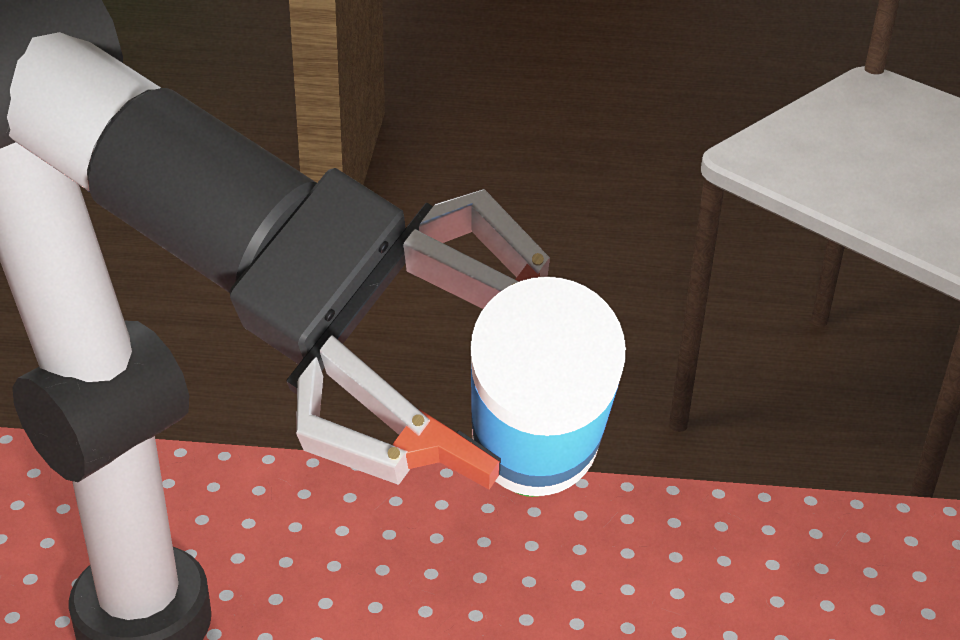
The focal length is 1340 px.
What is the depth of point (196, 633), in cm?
86.2
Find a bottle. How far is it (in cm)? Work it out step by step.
Position in the image: (544, 381)
Opposite edges: (471, 387), (617, 387)
Apparent size = 617 - 471 = 146 px
True size ≈ 4.8 cm
Depth = focal length * true size / apparent size = 1340 * 4.8 / 146 = 44.1 cm
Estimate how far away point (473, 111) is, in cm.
280.5
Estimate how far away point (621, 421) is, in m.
2.028
